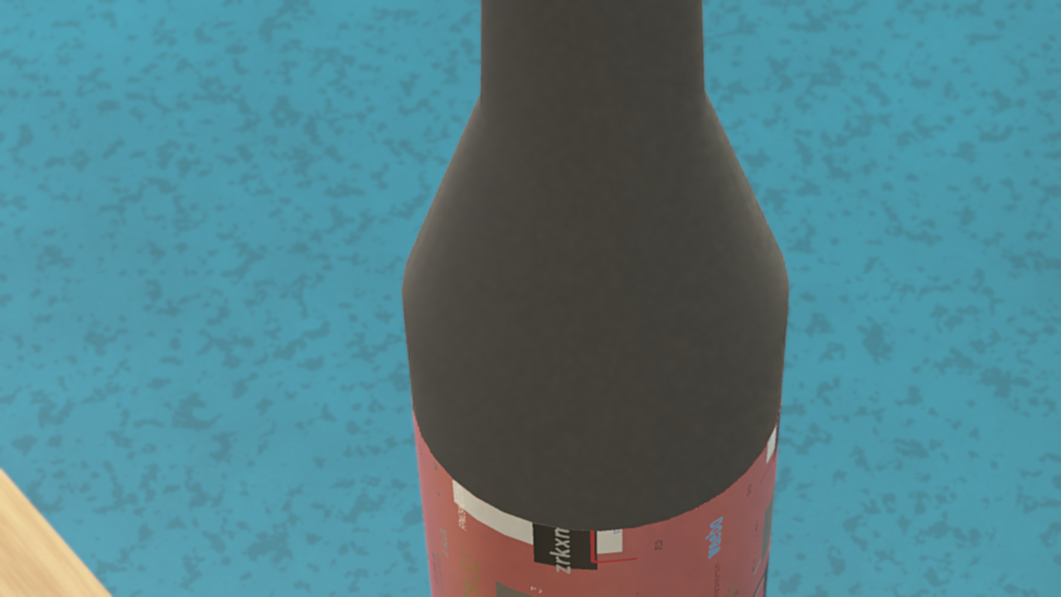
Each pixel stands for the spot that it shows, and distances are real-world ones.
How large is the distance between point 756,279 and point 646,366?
0.023m

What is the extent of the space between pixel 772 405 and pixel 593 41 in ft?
0.273

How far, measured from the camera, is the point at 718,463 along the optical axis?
356mm

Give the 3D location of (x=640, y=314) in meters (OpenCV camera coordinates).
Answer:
(0.016, 0.002, 0.332)

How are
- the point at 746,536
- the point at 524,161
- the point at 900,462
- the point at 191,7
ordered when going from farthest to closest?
the point at 191,7
the point at 900,462
the point at 746,536
the point at 524,161

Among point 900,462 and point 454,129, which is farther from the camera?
point 454,129

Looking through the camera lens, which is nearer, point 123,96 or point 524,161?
point 524,161

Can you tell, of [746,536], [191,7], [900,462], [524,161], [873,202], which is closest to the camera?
[524,161]

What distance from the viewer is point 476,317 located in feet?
1.114

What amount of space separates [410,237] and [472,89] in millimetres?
53

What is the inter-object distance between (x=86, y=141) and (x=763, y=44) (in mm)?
174

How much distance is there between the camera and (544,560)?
36.6cm

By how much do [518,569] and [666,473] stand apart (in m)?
0.035

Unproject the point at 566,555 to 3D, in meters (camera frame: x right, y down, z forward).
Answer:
(0.006, 0.040, 0.363)

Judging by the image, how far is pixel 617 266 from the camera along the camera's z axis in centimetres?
32.8

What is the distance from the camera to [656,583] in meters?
0.371

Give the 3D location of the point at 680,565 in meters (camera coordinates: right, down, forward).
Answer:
(0.024, 0.042, 0.370)

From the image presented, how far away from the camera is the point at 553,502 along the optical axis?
35.4 cm

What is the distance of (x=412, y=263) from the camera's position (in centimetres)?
35.7

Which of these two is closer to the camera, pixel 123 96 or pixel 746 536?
pixel 746 536

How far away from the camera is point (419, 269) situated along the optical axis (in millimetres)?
352

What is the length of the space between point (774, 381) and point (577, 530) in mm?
38

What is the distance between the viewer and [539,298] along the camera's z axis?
0.332 metres
